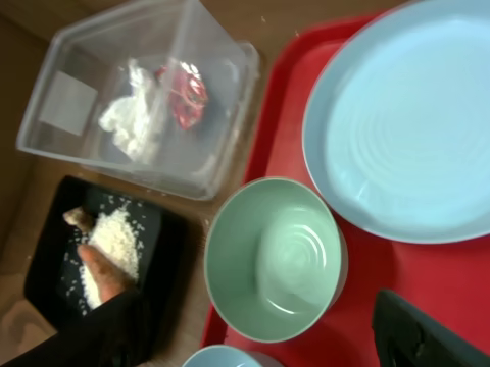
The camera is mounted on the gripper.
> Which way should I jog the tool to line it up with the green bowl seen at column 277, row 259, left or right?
right
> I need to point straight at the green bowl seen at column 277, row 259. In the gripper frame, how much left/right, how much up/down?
15 mm right / 108 mm down
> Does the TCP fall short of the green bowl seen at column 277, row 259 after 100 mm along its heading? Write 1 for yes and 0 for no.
1
